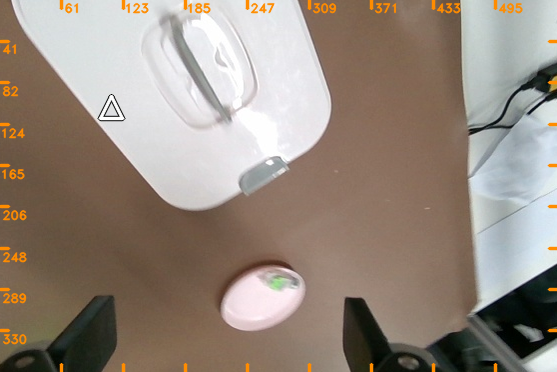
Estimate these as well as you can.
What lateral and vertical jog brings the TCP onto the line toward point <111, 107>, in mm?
Left: 132 millimetres and up: 107 millimetres.
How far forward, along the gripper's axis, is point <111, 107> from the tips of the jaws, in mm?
232 millimetres.
